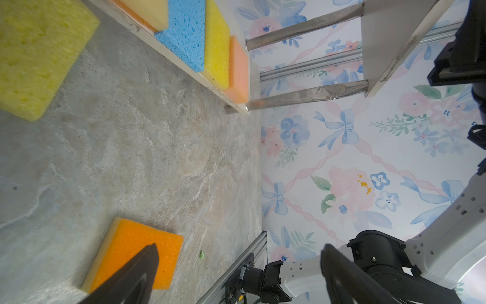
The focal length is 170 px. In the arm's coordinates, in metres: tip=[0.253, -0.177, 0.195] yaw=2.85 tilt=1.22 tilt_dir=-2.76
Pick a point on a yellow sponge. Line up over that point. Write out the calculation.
Yellow sponge: pixel (46, 29)
Spot straight below the gripper: (68, 224)
Offset right in the image ~ -0.042 m
Offset up in the image ~ 0.164 m
Image right, in the arm's axes = (cos(yaw), sin(yaw)) = (cos(2.85), sin(2.85)) = (-0.958, 0.287)
Image up, in the arm's axes = (-sin(yaw), cos(yaw)) = (-0.287, -0.958)
Move = offset right * image right + offset up * image up = -0.042 * (-0.958, 0.287) + 0.164 * (-0.287, -0.958) = (-0.007, -0.169) m
New position = tip + move = (0.253, -0.177) + (-0.007, -0.169) = (0.246, -0.346) m
Distance to move = sqrt((-0.007)**2 + (-0.169)**2) = 0.169 m
Lined up already (within 0.02 m)? 0.169 >= 0.02, so no
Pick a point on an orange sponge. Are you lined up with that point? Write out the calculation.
Orange sponge: pixel (129, 235)
Spot straight below the gripper: (68, 224)
Offset right in the image ~ 0.052 m
Offset up in the image ~ -0.022 m
Image right, in the arm's axes = (cos(yaw), sin(yaw)) = (cos(2.85), sin(2.85)) = (-0.958, 0.287)
Image up, in the arm's axes = (-sin(yaw), cos(yaw)) = (-0.287, -0.958)
Move = offset right * image right + offset up * image up = 0.052 * (-0.958, 0.287) + (-0.022) * (-0.287, -0.958) = (-0.044, 0.036) m
New position = tip + move = (0.253, -0.177) + (-0.044, 0.036) = (0.209, -0.141) m
Distance to move = sqrt((-0.044)**2 + 0.036**2) = 0.057 m
Lined up (within 0.02 m)? 0.057 >= 0.02, so no
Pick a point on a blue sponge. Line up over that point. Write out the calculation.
Blue sponge: pixel (183, 38)
Spot straight below the gripper: (68, 224)
Offset right in the image ~ 0.053 m
Offset up in the image ~ 0.208 m
Image right, in the arm's axes = (cos(yaw), sin(yaw)) = (cos(2.85), sin(2.85)) = (-0.958, 0.287)
Image up, in the arm's axes = (-sin(yaw), cos(yaw)) = (-0.287, -0.958)
Move = offset right * image right + offset up * image up = 0.053 * (-0.958, 0.287) + 0.208 * (-0.287, -0.958) = (-0.110, -0.184) m
New position = tip + move = (0.253, -0.177) + (-0.110, -0.184) = (0.143, -0.361) m
Distance to move = sqrt((-0.110)**2 + (-0.184)**2) = 0.214 m
Lined up already (within 0.02 m)? 0.214 >= 0.02, so no
